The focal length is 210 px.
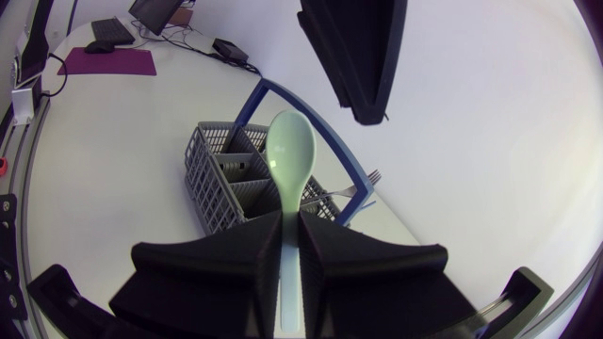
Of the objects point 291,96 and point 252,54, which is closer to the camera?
point 291,96

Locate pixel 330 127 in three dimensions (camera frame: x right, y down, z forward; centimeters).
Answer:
(4.0, -3.4, 22.7)

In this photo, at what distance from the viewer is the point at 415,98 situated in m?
0.60

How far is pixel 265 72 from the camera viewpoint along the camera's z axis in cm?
102.1

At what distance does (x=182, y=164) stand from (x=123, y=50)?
2.033 feet

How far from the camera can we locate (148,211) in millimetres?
256

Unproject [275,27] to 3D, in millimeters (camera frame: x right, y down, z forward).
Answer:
(-89, -673, 952)

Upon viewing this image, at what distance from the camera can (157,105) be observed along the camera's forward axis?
0.44 metres

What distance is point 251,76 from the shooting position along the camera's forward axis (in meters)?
0.96

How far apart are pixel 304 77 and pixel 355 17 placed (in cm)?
84.5

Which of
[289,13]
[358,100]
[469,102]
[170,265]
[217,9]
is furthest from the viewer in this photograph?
[217,9]

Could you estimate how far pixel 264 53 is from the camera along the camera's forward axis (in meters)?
1.02

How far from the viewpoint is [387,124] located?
0.67 metres

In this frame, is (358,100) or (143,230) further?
(143,230)

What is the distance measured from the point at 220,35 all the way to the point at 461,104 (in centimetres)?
147.6

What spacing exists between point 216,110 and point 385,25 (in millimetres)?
559

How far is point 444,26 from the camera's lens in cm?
47.7
